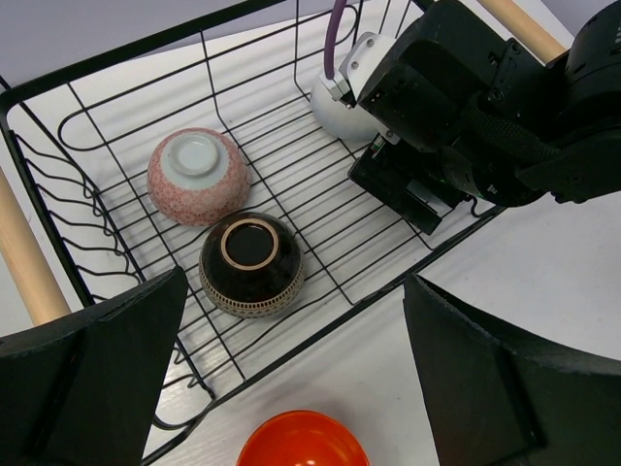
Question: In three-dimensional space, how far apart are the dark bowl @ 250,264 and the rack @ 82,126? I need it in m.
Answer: 0.301 m.

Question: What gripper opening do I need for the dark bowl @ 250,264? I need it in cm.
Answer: 10.2 cm.

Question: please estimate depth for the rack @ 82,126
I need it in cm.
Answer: 46.5 cm.

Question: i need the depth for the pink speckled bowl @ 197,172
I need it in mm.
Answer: 386 mm.

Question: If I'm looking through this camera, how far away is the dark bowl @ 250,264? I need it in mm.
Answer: 349 mm.

